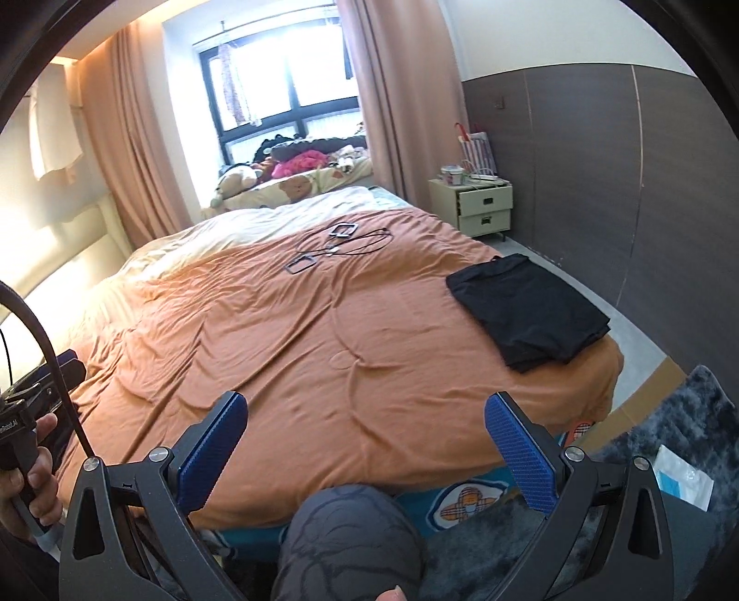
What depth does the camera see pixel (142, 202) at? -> 121 cm
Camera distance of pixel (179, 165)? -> 130 cm
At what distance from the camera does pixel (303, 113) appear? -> 180 cm
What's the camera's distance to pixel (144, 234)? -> 128 cm
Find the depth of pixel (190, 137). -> 132 cm
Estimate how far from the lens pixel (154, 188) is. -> 123 cm
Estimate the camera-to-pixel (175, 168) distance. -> 129 cm
